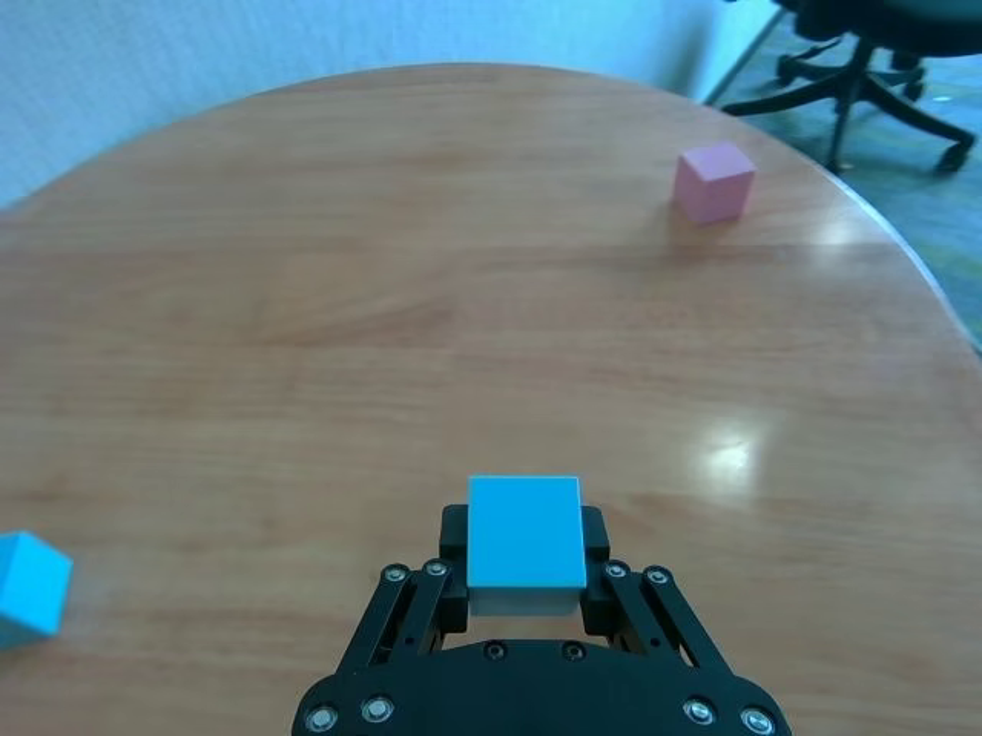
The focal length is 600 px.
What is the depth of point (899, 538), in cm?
22.0
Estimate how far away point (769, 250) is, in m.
0.32
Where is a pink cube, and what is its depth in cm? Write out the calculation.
Position in the image: (714, 175)
Edges: (715, 144), (715, 221)
Apparent size = 221 - 144 = 77 px
Actual size: about 4.2 cm
Depth = focal length * actual size / apparent size = 600 * 4.2 / 77 = 32.7 cm
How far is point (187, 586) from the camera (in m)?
0.23
